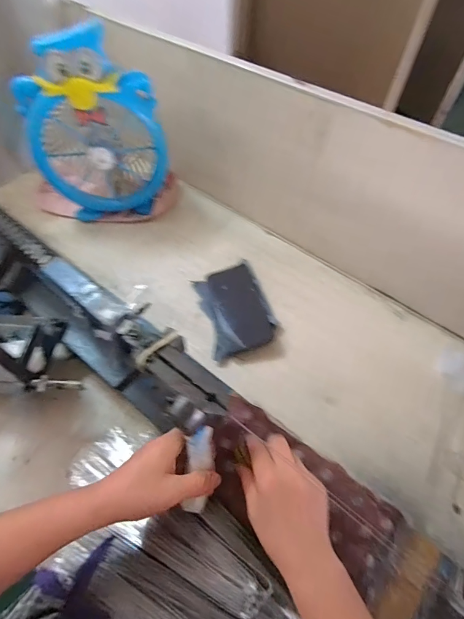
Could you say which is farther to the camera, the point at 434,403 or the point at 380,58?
the point at 380,58

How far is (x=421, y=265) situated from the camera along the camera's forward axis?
70.4cm

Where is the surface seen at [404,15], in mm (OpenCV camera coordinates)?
(677, -1150, 1375)

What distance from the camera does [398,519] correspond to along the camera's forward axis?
0.38 meters

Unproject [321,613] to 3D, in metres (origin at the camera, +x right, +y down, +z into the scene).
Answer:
(0.073, 0.249, 0.288)

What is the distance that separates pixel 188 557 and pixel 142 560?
52 mm

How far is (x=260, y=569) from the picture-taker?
362 millimetres

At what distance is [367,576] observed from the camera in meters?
0.35

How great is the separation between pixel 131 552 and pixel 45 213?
0.62 meters

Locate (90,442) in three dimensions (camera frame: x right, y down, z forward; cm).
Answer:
(-19.5, 18.3, 48.3)

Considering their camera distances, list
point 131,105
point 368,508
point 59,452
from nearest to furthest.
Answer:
point 368,508, point 59,452, point 131,105

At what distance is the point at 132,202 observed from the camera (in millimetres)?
706

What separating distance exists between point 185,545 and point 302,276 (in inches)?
17.57

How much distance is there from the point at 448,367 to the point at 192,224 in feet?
1.67

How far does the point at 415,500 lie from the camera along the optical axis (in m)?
0.45

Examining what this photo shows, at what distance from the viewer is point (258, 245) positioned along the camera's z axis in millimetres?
676

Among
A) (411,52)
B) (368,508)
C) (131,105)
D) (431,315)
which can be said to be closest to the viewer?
(368,508)

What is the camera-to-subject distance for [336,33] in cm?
149.2

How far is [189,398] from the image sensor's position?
0.35 metres

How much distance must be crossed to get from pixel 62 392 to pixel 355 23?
5.810ft

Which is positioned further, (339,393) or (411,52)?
(411,52)

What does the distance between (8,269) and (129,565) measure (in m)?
0.46
